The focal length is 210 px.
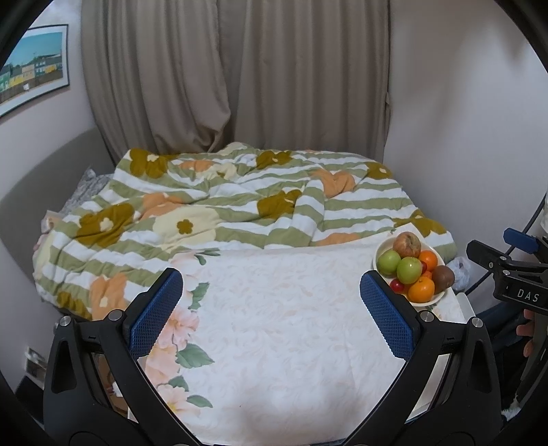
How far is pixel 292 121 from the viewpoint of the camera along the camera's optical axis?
4.554 ft

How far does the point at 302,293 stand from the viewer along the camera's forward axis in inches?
15.29

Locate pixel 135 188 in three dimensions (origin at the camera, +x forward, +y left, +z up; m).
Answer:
(0.926, 0.716, 0.111)

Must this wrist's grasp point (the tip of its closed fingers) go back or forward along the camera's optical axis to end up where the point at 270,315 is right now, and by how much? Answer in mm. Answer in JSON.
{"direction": "forward", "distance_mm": 221}

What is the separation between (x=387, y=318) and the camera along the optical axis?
2.95 inches

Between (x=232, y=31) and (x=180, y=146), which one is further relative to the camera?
(x=180, y=146)

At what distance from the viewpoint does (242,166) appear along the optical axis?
115.1 centimetres

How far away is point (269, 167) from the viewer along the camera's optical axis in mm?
1181

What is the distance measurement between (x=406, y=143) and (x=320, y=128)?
617 millimetres

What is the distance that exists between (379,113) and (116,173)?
1.700m

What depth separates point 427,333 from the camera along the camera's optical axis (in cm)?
5.2

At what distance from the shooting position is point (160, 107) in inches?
43.95

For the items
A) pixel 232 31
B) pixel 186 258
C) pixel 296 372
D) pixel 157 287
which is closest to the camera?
pixel 157 287

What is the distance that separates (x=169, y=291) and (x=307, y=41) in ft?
4.720

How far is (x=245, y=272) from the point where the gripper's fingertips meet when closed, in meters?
0.321

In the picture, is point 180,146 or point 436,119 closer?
point 436,119

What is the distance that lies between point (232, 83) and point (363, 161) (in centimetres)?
98.1

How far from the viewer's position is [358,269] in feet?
1.393

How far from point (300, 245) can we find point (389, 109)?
1.181 metres

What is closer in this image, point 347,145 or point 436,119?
point 436,119

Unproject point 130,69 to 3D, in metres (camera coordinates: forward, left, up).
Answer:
(0.916, 0.937, 0.924)

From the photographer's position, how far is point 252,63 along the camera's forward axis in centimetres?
108.3

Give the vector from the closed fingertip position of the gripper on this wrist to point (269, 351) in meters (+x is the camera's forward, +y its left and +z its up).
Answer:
(0.165, 0.005, -0.202)

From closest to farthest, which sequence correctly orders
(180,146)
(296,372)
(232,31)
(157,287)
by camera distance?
(157,287) → (296,372) → (232,31) → (180,146)

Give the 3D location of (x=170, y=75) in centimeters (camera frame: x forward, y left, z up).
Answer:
(100.0, 63.2, 83.3)

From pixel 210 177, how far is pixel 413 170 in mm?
1169

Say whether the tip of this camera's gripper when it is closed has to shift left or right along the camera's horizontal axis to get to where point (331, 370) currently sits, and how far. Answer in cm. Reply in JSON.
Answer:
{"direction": "right", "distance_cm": 9.5}
